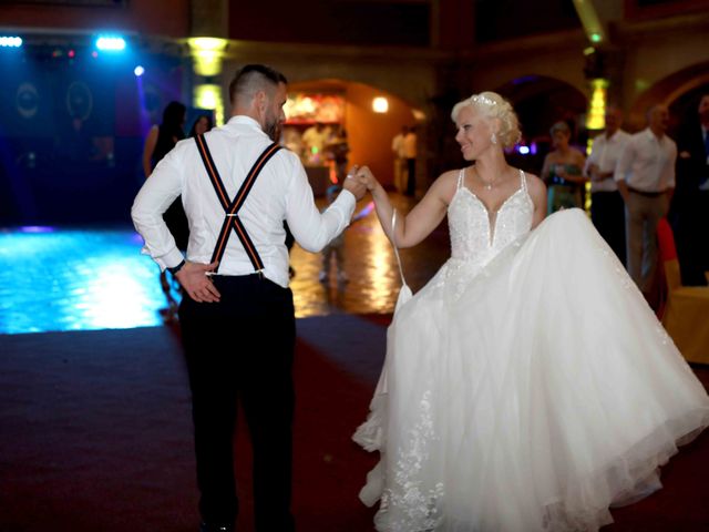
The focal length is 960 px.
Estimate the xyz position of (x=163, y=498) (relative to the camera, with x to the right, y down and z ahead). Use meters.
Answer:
(-0.75, 0.91, 3.74)

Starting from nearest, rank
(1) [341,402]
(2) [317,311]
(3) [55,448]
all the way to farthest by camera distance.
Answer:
(3) [55,448], (1) [341,402], (2) [317,311]

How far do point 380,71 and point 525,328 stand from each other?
16782mm

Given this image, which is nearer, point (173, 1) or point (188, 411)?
point (188, 411)

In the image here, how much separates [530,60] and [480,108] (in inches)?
569

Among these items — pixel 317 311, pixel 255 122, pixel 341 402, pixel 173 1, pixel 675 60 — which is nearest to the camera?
pixel 255 122

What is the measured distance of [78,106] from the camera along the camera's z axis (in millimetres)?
18375

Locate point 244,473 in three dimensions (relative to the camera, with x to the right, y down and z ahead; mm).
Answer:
(-469, 885, 4070)

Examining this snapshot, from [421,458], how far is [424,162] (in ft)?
56.7

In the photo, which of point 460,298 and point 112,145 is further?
point 112,145

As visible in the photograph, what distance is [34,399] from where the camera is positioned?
5.21 metres

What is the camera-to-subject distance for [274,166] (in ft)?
9.68

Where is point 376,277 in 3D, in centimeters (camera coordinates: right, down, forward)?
(22, 12, 980)

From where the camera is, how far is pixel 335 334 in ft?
22.8

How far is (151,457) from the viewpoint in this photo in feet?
13.9

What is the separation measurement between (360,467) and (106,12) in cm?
1530

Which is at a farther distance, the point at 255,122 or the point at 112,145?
the point at 112,145

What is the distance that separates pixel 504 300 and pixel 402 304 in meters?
0.47

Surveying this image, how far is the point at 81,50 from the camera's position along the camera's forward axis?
17.7m

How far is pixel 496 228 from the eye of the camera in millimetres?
3662

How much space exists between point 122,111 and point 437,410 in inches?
640

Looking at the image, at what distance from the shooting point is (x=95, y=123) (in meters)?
18.5

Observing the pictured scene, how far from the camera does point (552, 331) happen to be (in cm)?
333
